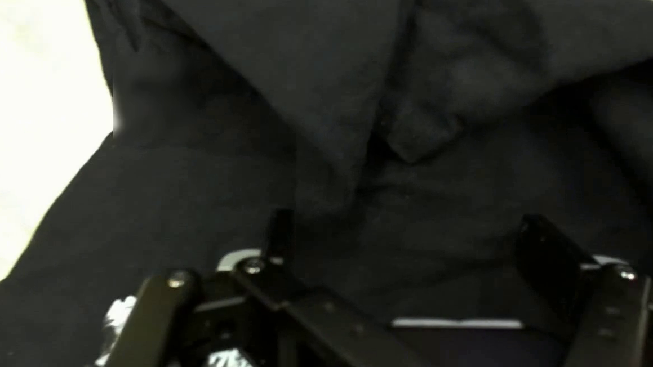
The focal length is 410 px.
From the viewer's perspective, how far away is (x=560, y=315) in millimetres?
131

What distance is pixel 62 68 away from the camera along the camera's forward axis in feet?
0.852

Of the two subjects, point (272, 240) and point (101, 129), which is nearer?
point (272, 240)

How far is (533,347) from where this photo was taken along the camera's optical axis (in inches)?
3.46

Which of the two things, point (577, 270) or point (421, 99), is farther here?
point (421, 99)

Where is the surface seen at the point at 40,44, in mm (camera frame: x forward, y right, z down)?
(265, -182, -89)

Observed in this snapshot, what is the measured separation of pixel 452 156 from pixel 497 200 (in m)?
0.026

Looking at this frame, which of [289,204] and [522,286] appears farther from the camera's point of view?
[289,204]

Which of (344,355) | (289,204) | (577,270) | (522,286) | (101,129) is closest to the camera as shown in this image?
(344,355)

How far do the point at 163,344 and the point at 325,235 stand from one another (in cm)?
9.3

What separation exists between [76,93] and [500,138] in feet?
0.800

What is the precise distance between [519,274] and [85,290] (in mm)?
179

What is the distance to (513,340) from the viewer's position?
0.295ft

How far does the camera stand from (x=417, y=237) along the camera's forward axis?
6.72 inches

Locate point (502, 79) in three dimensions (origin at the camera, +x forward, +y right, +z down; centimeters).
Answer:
(15.4, 6.6, -3.9)

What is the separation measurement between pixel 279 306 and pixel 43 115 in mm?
243

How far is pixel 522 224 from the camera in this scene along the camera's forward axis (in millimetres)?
158

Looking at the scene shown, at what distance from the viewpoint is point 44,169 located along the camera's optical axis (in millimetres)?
253

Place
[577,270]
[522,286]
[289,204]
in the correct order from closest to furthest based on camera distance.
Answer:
1. [577,270]
2. [522,286]
3. [289,204]

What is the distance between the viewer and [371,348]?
0.256 ft

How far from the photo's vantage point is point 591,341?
80 mm

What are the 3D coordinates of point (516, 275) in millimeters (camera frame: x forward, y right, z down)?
(160, 74, 36)

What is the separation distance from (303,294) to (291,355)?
15mm
